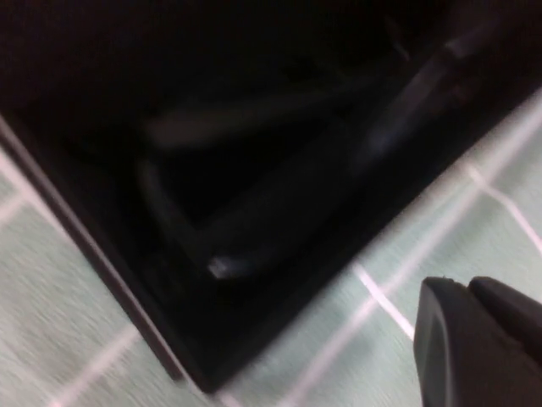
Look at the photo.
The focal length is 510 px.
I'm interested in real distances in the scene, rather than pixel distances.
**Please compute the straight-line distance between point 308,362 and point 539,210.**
7.6 cm

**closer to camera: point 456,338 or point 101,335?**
point 456,338

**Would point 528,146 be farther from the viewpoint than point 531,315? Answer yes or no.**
yes

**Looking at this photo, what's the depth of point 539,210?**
14.1 cm

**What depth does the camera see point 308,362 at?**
12.7 cm

